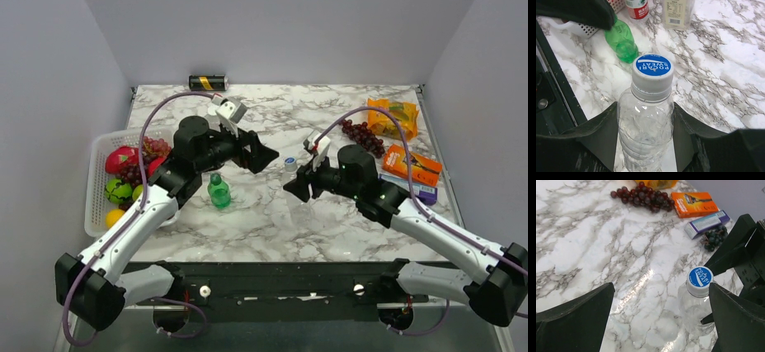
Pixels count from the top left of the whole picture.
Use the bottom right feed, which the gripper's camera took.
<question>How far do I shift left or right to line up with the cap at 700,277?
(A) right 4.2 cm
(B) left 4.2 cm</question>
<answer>(A)</answer>
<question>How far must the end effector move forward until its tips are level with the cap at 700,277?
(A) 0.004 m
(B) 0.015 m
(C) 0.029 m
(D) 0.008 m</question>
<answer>(C)</answer>
